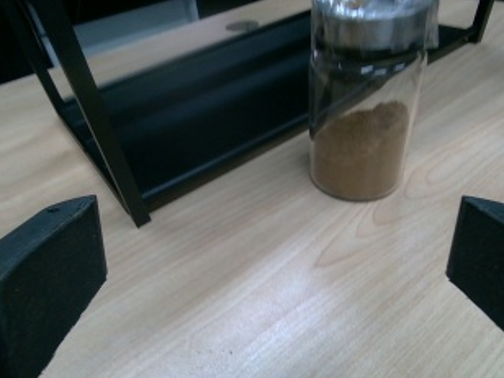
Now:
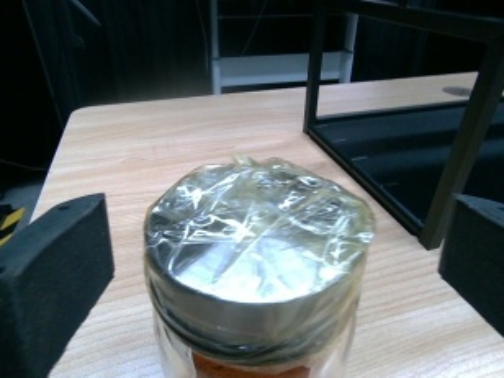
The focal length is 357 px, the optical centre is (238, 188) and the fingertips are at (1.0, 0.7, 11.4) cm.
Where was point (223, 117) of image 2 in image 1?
out of view
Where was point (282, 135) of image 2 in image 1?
[34, 128]
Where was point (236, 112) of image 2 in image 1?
out of view
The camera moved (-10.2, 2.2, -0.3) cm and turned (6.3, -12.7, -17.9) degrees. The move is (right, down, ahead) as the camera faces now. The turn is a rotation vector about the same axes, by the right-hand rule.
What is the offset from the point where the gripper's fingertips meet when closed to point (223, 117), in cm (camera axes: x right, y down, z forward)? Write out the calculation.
Same point in image 1: out of view, so can't triangulate
Depth ≈ 32.9 cm
Right of the camera = (x - centre x) × depth / focal length = (223 - 238) × 32.9 / 357 = -1.4 cm
Down from the camera = (y - centre y) × depth / focal length = (117 - 188) × 32.9 / 357 = -6.5 cm
Offset = (right, down, depth) - fingertips = (-1.4, -6.5, 32.9) - (1.0, 0.7, 11.4) = (-2.4, -7.2, 21.5) cm
Between the fingers? no
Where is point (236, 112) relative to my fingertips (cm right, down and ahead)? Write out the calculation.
Same point in image 1: out of view, so can't triangulate
Depth ≈ 34.1 cm
Right of the camera = (x - centre x) × depth / focal length = (236 - 238) × 34.1 / 357 = -0.2 cm
Down from the camera = (y - centre y) × depth / focal length = (112 - 188) × 34.1 / 357 = -7.3 cm
Offset = (right, down, depth) - fingertips = (-0.2, -7.3, 34.1) - (1.0, 0.7, 11.4) = (-1.2, -8.0, 22.7) cm
Between the fingers? no
